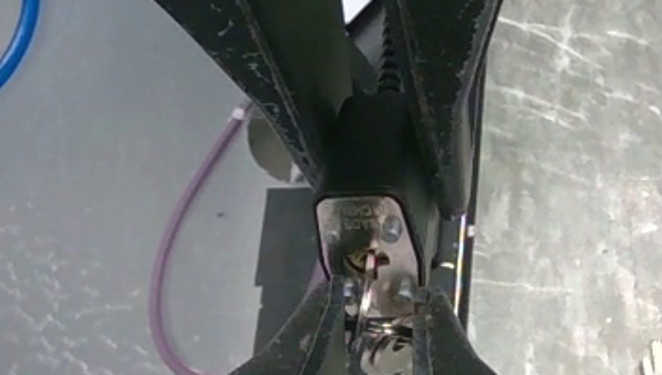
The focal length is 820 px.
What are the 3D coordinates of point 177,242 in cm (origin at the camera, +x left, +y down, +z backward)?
(9.9, 3.6, -54.2)

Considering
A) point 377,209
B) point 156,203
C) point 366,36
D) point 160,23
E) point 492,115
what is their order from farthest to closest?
point 160,23, point 156,203, point 492,115, point 366,36, point 377,209

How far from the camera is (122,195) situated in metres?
0.568

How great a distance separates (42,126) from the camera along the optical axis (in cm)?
61.0

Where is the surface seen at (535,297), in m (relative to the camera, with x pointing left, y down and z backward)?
(-0.120, 0.064, -0.468)

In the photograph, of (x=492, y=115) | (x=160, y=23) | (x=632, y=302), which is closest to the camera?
(x=632, y=302)

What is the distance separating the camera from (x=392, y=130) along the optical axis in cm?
15.3

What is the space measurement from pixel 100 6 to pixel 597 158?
1.273ft

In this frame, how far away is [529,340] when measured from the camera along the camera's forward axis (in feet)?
1.508

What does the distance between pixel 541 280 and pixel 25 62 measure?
1.370ft

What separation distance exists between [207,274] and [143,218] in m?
0.064

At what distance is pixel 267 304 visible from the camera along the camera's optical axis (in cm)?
50.8

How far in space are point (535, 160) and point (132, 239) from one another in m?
0.268

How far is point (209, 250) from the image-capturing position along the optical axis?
533 millimetres

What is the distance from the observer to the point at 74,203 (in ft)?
1.892

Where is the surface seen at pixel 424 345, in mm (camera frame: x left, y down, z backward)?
(-13, 22, -110)

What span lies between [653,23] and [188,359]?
1.198 ft

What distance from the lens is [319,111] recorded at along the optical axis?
0.153 m

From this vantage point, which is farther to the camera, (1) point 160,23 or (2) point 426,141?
(1) point 160,23

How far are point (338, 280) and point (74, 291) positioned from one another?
17.44 inches

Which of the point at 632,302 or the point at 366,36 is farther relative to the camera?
the point at 632,302

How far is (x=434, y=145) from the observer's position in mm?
147

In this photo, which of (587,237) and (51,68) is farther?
(51,68)
